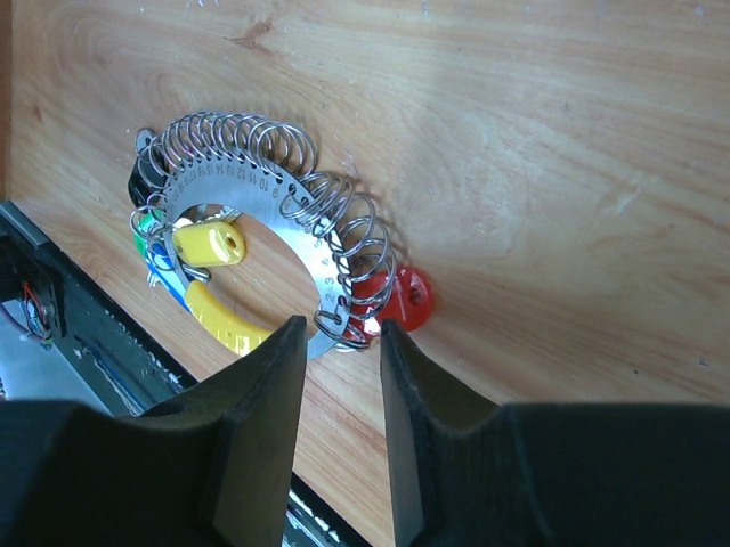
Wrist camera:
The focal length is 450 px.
nearest pick (the surface at <251, 236>, the surface at <714, 139>) = The surface at <714, 139>
the surface at <382, 170> range from camera = 15 cm
distance camera to the surface at <511, 180> = 12 cm
farther object (the surface at <624, 299> | the surface at <212, 220>) = The surface at <212, 220>
camera depth of the surface at <408, 309> = 15 cm
distance from the surface at <408, 309> to the surface at <212, 220> = 11 cm
